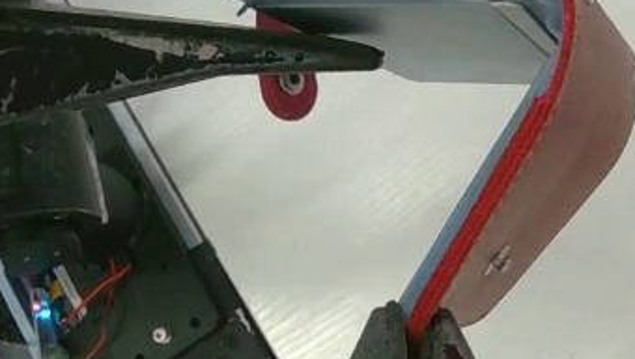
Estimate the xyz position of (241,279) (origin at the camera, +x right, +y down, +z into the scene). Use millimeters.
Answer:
(-43, 60, 490)

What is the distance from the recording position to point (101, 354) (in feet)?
1.62

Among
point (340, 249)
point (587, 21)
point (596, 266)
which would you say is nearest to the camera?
point (587, 21)

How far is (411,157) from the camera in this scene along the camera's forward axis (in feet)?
1.57

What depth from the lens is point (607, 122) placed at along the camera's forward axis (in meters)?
0.14

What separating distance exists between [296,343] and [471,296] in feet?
1.14

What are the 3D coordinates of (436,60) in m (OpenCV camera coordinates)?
(0.027, -0.026, 0.177)

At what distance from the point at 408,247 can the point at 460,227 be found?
0.34 metres

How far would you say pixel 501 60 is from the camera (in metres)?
0.16

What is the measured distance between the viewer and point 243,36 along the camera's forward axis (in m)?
0.15

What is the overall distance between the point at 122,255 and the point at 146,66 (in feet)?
1.21

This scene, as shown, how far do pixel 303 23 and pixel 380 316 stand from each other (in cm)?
6.6

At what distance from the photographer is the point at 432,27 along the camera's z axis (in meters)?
0.16

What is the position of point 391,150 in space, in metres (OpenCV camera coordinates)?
(0.045, -0.017, 0.482)

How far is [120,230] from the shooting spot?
19.19 inches

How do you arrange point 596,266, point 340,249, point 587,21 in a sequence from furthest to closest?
point 340,249 → point 596,266 → point 587,21

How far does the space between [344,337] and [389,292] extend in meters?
0.04

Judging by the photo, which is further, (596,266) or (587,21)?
(596,266)

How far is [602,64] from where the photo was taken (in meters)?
0.13

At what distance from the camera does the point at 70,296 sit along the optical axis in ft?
1.64
